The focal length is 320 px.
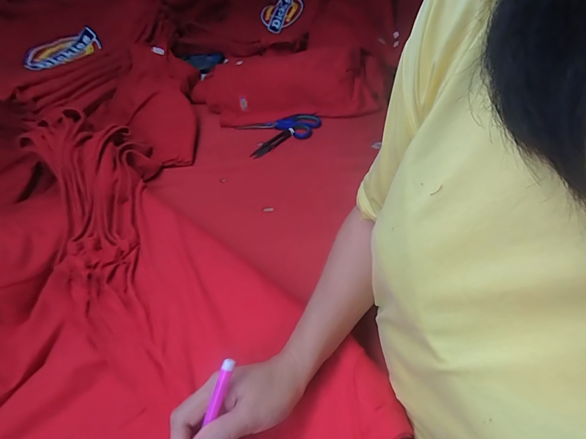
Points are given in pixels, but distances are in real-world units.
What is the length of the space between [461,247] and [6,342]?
552mm

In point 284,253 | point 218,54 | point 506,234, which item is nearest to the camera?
point 506,234

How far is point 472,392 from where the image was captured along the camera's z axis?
18.7cm

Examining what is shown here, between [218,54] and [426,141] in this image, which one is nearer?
[426,141]

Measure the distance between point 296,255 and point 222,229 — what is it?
128 millimetres

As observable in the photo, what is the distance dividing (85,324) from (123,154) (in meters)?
0.314

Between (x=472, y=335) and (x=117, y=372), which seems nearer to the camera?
(x=472, y=335)

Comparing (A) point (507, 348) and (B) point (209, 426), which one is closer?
(A) point (507, 348)

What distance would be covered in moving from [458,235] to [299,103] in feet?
1.880

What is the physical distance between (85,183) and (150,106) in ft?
0.812

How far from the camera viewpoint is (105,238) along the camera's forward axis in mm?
467

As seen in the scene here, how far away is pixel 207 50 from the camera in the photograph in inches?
36.27

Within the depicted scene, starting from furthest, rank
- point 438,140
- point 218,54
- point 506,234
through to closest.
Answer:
point 218,54 > point 438,140 > point 506,234

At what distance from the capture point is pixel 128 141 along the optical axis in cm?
60.1

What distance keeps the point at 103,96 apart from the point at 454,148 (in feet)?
2.546

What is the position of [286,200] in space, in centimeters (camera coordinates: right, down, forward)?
(-1.2, -3.4, 56.2)

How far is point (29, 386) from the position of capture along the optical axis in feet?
1.178

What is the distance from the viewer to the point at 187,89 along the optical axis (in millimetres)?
789

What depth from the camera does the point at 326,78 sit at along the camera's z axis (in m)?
0.688

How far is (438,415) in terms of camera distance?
0.741 ft

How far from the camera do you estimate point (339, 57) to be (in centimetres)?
72.1

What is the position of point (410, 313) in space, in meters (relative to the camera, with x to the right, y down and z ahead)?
(0.087, 0.070, 0.235)

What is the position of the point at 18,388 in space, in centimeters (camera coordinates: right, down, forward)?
(-31.2, 19.2, 36.0)
